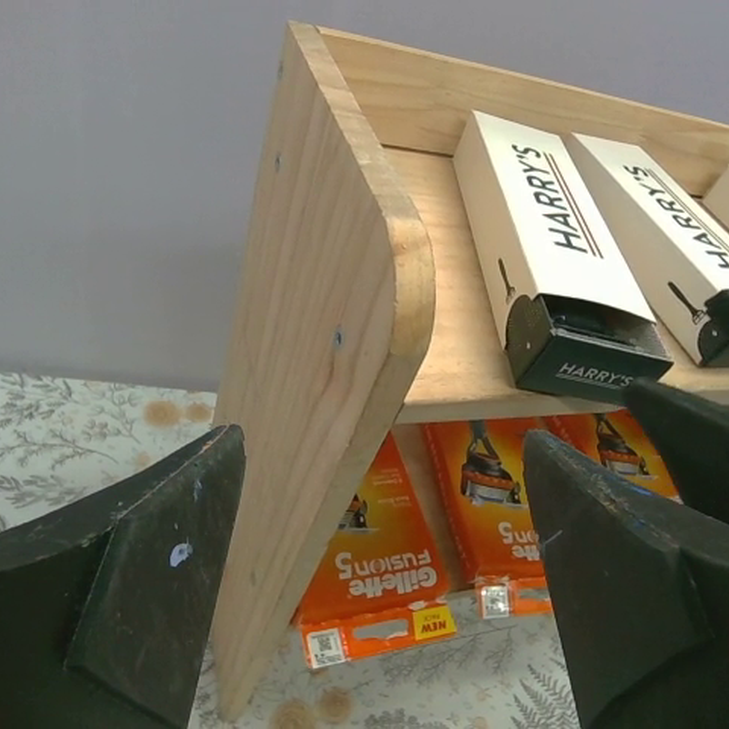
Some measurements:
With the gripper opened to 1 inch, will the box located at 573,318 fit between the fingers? No.
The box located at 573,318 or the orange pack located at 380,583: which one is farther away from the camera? The orange pack.
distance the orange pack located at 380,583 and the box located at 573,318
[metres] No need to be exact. 0.21 metres.
